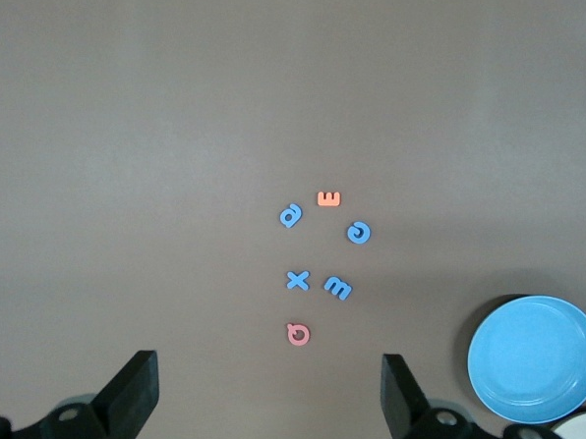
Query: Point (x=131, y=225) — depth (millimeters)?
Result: 581 millimeters.
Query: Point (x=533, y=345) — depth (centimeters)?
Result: 58 centimeters.
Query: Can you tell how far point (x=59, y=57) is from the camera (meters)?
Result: 0.57 meters.
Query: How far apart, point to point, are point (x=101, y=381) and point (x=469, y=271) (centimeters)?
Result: 60 centimeters.
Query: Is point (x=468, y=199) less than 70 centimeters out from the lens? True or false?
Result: True.
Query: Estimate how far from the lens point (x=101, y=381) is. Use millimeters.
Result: 598 millimeters.
